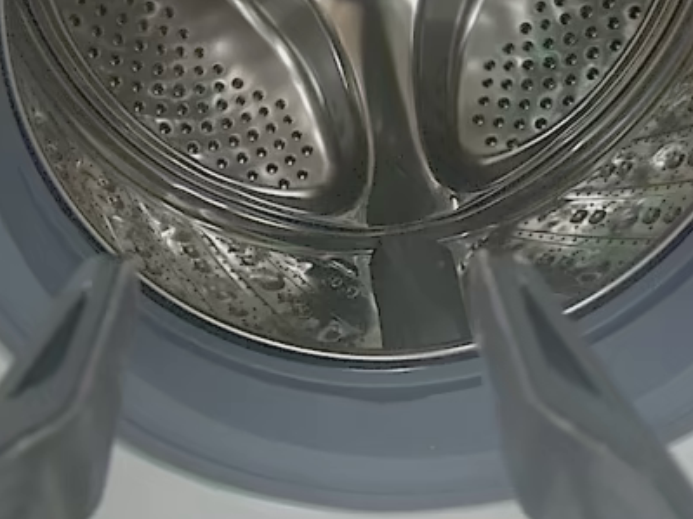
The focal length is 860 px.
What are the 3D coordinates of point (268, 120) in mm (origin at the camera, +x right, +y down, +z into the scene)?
(-65, -112, 692)

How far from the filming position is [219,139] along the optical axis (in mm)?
702

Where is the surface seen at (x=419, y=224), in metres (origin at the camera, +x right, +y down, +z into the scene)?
(0.060, -0.029, 0.735)

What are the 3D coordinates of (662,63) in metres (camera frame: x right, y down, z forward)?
(0.239, -0.149, 0.654)

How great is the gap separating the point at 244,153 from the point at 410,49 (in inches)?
6.34

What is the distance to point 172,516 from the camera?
0.371m

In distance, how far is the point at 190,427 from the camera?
0.343 m

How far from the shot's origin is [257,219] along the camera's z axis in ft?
2.392

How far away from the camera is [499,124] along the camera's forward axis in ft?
2.304

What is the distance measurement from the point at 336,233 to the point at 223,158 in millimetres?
116

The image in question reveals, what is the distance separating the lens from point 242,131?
0.698 meters

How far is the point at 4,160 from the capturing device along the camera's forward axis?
1.006 feet

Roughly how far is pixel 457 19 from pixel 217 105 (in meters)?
0.200

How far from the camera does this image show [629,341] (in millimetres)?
371

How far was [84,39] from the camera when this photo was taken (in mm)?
656
